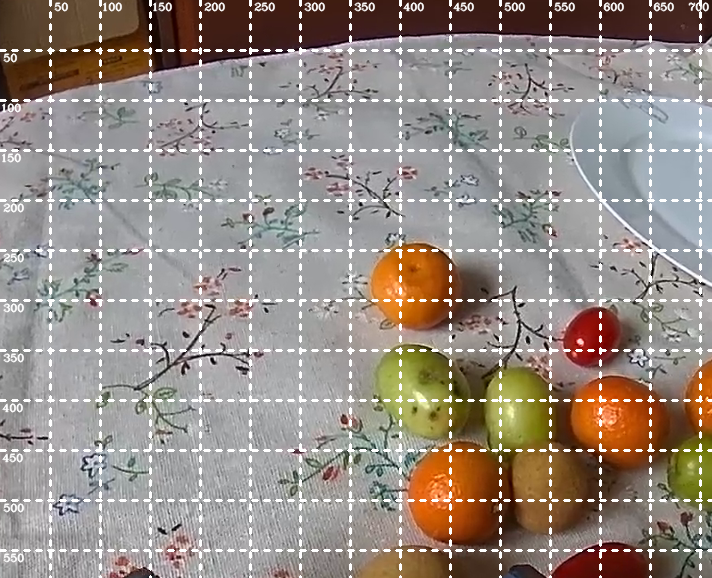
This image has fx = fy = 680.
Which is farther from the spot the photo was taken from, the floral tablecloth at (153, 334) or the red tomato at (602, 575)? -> The floral tablecloth.
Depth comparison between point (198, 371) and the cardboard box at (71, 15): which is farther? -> The cardboard box at (71, 15).
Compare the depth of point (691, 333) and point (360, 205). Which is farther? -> Point (360, 205).
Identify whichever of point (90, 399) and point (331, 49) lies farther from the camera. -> Point (331, 49).
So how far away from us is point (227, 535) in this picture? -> 18.8 centimetres.
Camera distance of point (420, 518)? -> 18.1 centimetres.
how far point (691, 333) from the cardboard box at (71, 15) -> 49.7 centimetres.
